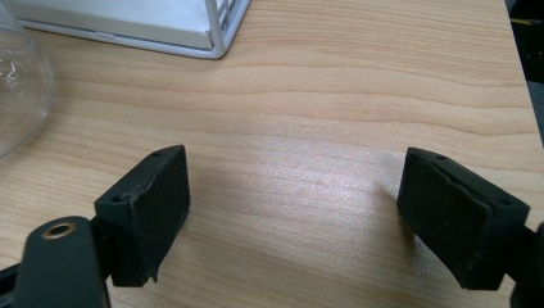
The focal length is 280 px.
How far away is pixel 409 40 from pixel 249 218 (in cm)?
12.3

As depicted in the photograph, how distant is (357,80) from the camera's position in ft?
0.429

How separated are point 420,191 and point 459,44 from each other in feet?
0.356

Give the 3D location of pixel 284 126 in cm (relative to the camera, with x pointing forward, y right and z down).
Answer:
(11.8, 0.5, -1.2)

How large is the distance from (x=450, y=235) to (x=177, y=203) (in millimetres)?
73

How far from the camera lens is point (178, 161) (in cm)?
8.3

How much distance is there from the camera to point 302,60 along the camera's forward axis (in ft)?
0.446

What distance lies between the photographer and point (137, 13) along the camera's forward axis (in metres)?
0.125

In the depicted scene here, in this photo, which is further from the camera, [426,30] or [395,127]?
[426,30]

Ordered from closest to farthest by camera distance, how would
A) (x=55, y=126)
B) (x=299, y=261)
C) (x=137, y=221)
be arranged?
(x=137, y=221)
(x=299, y=261)
(x=55, y=126)

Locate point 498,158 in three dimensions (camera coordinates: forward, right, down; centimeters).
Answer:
(11.3, 9.3, 0.2)

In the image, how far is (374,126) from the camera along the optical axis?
11.9 cm

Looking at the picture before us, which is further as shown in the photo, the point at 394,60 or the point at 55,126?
the point at 394,60

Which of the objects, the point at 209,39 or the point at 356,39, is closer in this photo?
the point at 209,39

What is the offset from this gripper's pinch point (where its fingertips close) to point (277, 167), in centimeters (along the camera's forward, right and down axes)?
(-0.3, -0.6, -0.1)

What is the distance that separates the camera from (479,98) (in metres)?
0.127

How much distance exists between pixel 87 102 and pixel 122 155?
35mm

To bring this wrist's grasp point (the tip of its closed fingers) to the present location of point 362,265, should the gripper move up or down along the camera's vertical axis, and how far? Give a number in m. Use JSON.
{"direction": "down", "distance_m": 0.031}

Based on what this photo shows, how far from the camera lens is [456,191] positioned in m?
0.066

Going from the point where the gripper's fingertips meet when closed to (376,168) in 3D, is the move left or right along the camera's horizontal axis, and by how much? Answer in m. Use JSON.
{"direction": "right", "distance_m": 0.033}

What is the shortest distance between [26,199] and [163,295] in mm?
64

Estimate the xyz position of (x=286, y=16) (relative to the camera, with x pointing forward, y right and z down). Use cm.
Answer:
(15.1, 0.8, -7.5)

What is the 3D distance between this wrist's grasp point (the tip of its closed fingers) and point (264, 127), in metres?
0.022

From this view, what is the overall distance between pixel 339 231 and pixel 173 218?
56 millimetres

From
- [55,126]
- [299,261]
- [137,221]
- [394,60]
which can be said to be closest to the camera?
[137,221]

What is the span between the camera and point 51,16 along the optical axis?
131mm

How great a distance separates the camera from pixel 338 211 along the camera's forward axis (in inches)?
4.00
